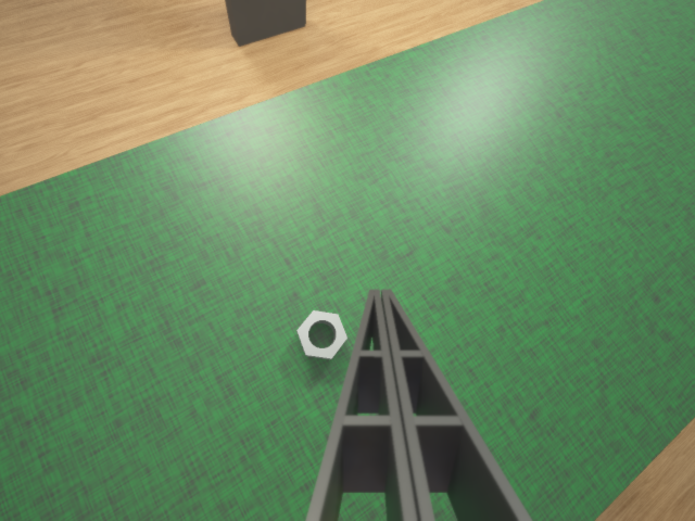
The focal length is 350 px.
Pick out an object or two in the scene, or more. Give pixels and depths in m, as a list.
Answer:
- nut (326, 320): 0.308 m

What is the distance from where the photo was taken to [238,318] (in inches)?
12.53

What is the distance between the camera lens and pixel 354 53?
147.4 centimetres

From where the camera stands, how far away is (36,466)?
266 mm

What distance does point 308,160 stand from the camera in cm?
37.9

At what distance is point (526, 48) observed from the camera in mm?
481

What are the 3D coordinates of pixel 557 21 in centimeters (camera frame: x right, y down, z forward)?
(30.9, -35.2, 50.8)

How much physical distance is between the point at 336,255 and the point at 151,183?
7.69 inches

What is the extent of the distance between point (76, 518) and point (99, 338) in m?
0.130

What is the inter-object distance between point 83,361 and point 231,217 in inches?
6.81

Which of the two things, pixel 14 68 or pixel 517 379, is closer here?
pixel 517 379

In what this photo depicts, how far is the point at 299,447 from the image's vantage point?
293 millimetres

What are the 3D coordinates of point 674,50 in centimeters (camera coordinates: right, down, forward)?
(50.0, -32.1, 52.5)

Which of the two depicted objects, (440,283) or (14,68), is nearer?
(440,283)

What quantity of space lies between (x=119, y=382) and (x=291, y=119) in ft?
1.000

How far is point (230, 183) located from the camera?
14.10 inches

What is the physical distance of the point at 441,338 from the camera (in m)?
0.338
